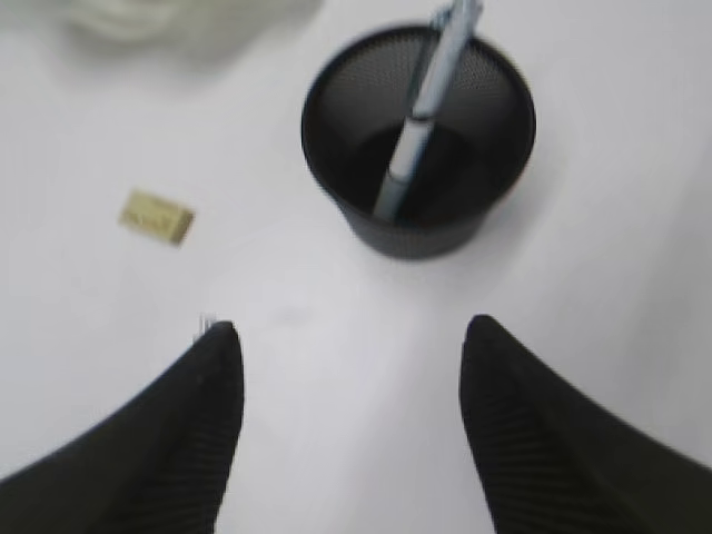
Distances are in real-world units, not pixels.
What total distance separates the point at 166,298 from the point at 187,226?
0.039m

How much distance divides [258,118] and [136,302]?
4.58 inches

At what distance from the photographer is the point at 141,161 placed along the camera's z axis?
299 millimetres

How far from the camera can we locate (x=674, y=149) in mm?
267

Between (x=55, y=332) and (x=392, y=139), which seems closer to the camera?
(x=392, y=139)

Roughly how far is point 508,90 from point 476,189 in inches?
2.67

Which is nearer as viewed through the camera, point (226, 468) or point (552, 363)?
point (226, 468)

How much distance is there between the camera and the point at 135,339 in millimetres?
283

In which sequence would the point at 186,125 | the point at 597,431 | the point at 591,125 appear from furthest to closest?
the point at 186,125
the point at 591,125
the point at 597,431

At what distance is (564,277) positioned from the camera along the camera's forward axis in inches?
10.39

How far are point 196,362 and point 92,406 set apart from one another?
22.1 cm

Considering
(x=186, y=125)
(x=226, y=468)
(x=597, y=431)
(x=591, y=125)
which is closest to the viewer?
(x=597, y=431)

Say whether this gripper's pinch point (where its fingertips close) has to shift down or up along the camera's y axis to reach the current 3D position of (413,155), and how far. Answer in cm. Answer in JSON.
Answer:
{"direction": "up", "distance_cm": 6.2}

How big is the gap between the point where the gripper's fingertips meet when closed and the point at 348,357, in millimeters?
151

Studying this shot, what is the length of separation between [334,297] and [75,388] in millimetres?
142

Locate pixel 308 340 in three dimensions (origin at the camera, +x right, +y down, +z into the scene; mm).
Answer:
(-25, 47, 273)

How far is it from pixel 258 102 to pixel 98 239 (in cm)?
11.3

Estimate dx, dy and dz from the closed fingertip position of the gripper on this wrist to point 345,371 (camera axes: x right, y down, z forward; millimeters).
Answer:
(-5, 36, 148)

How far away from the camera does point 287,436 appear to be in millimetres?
267

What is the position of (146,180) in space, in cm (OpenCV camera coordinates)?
(-11.5, -3.6, 29.7)

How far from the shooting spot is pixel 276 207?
0.285 metres

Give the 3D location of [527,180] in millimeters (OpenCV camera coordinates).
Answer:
(85, -33, 274)

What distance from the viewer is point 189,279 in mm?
285

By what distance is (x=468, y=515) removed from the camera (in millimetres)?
254

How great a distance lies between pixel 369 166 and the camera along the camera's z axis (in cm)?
27.2

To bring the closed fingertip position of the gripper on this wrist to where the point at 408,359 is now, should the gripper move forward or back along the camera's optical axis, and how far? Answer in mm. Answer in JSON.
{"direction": "forward", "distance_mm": 145}

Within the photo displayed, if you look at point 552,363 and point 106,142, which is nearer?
point 552,363
